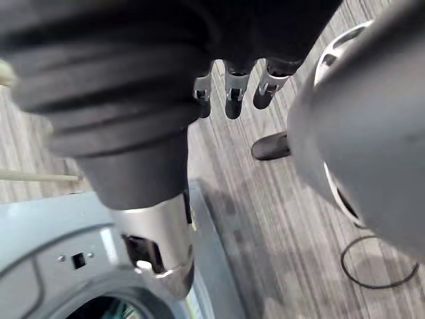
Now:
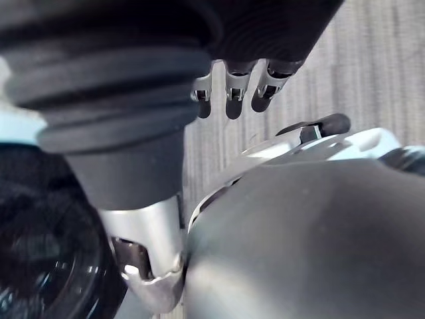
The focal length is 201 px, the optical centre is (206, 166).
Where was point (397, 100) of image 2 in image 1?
out of view
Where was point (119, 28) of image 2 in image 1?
on the gripper
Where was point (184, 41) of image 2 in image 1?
on the gripper
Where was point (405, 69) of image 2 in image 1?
out of view
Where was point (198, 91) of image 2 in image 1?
on the gripper
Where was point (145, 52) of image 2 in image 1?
on the gripper
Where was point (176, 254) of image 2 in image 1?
on the gripper
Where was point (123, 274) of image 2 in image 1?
on the gripper
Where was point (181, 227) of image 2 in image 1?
on the gripper
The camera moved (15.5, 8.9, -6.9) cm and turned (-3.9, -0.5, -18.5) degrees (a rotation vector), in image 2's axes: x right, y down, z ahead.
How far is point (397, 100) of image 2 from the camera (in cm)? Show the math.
Match in image 1: out of view, so can't triangulate
Depth by eye ≈ 47.5 cm
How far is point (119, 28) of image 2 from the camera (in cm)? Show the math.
Match in image 1: it moves with the camera, so can't triangulate
Depth by eye ≈ 3.9 cm
